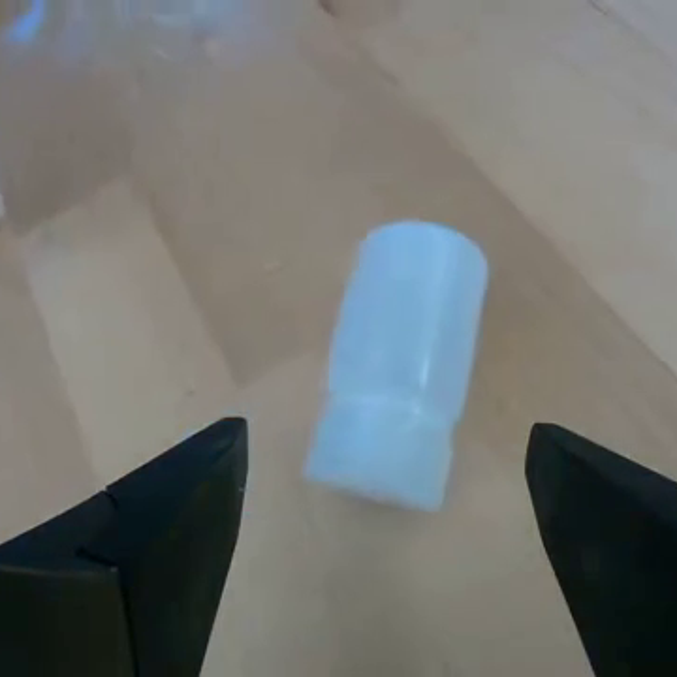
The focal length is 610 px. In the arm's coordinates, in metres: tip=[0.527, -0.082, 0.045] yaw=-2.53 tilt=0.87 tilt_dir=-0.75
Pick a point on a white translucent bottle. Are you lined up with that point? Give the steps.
White translucent bottle: pixel (401, 354)
Where the gripper would land if lowered vertically: (412, 488)
Gap right in the picture: about 0.001 m
Gap up in the picture: about 0.027 m
Picture right, in the arm's axes = (cos(yaw), sin(yaw)) = (cos(-2.53), sin(-2.53)) = (-0.819, -0.574)
Picture up, in the arm's axes = (-sin(yaw), cos(yaw)) = (0.574, -0.819)
Move = gap right * picture right + gap up * picture up = 0.001 * (-0.819, -0.574) + 0.027 * (0.574, -0.819) = (0.015, -0.023) m
New position = tip + move = (0.527, -0.082) + (0.015, -0.023) = (0.542, -0.105) m
Length of the move = sqrt(0.015^2 + (-0.023)^2) = 0.027 m
Lined up (within 0.02 m)? 0.027 >= 0.02, so no
